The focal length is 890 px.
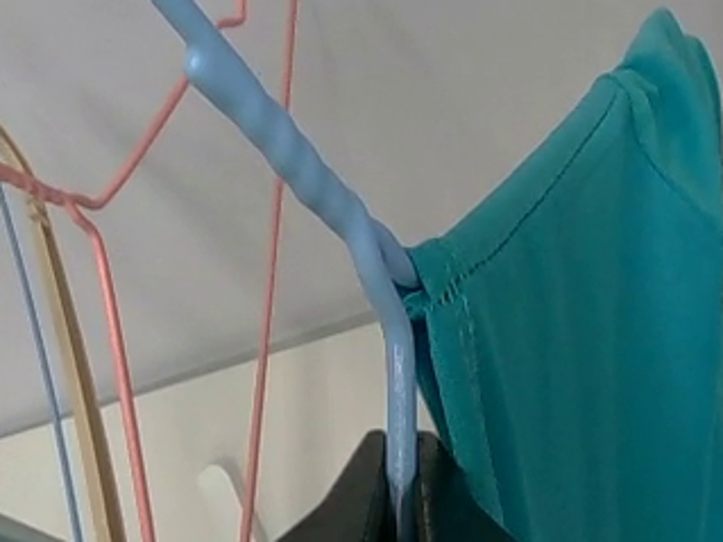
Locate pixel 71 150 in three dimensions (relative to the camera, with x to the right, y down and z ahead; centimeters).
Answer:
(-20.5, -8.4, 64.9)

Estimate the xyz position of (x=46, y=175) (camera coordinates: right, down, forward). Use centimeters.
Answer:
(-22.9, -6.8, 66.6)

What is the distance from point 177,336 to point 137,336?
0.037 meters

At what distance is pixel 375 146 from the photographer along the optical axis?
667 mm

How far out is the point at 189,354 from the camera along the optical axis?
0.874 m

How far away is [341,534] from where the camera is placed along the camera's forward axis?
0.098 m

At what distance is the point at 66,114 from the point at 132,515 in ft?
1.307

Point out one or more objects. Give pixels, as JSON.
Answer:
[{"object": "thin blue hanger", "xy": [279, 148]}]

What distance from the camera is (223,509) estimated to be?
0.771m

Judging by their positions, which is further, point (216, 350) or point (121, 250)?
point (216, 350)

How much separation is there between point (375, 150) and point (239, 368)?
30.0 cm

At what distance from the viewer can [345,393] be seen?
2.603 feet

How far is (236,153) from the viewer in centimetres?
66.2

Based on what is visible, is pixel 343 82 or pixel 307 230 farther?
pixel 307 230

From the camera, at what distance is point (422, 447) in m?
0.134

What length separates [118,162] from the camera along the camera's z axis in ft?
2.165

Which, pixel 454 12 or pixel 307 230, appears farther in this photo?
pixel 307 230

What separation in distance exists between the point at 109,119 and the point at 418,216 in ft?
0.822
